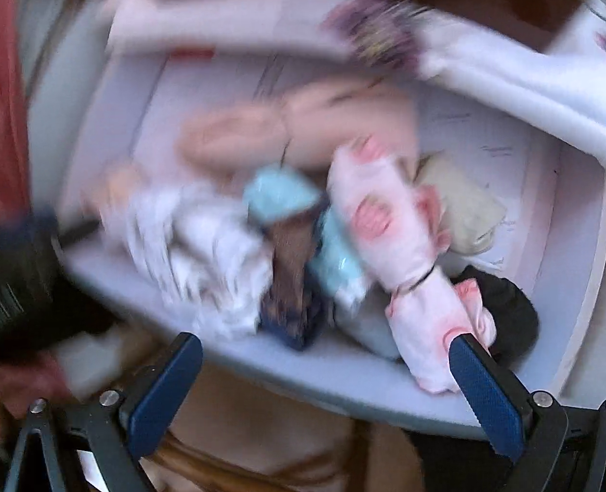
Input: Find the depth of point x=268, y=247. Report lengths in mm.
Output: 191 millimetres.
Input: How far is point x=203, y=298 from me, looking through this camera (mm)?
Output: 184 millimetres.
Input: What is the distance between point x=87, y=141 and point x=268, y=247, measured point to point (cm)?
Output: 26.1 centimetres.
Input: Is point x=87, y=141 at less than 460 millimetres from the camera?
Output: Yes.
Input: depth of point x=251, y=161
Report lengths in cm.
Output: 23.1 centimetres.
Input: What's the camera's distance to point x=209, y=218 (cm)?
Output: 19.7 centimetres.
